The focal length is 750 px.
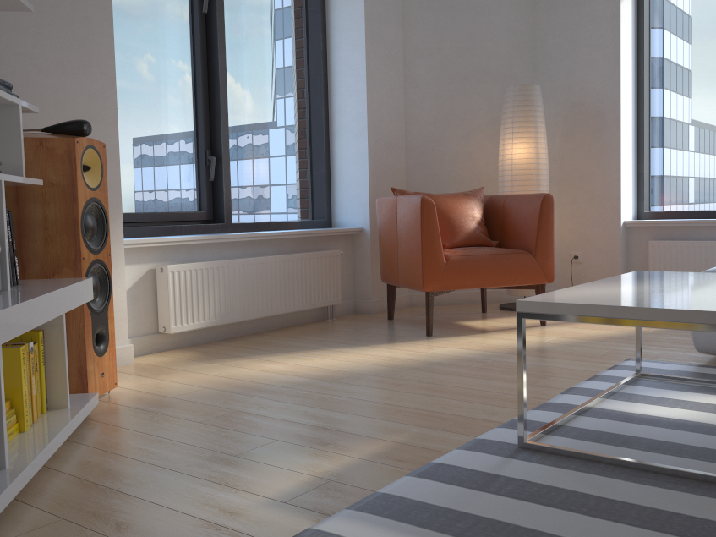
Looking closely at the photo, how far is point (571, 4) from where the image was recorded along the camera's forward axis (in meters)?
5.33

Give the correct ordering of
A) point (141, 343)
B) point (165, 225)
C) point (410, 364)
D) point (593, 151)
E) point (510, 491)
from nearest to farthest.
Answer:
1. point (510, 491)
2. point (410, 364)
3. point (141, 343)
4. point (165, 225)
5. point (593, 151)

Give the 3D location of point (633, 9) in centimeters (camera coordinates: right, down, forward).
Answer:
(198, -186, 532)

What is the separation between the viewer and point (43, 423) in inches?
93.2

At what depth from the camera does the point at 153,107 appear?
4.30 metres

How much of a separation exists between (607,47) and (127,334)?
147 inches

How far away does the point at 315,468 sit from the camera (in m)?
2.10

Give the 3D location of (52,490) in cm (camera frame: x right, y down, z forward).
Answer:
(-80, 58, 200)

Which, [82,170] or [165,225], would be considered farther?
[165,225]

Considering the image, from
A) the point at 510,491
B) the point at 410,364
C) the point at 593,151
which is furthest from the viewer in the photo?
the point at 593,151

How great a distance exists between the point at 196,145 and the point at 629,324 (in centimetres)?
322

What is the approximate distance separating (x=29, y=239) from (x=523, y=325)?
6.01 feet

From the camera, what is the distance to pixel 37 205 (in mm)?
2787

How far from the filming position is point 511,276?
170 inches

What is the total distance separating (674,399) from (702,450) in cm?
58

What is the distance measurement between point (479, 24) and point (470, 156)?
3.14 feet

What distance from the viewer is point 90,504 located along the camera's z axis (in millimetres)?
1894

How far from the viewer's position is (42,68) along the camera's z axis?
3.29m

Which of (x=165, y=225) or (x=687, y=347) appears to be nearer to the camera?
(x=687, y=347)

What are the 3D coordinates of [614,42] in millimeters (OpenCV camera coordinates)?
(1785, -1573, 5158)

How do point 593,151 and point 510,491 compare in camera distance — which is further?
point 593,151

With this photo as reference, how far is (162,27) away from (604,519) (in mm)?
3708

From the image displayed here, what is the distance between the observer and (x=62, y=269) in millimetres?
2802
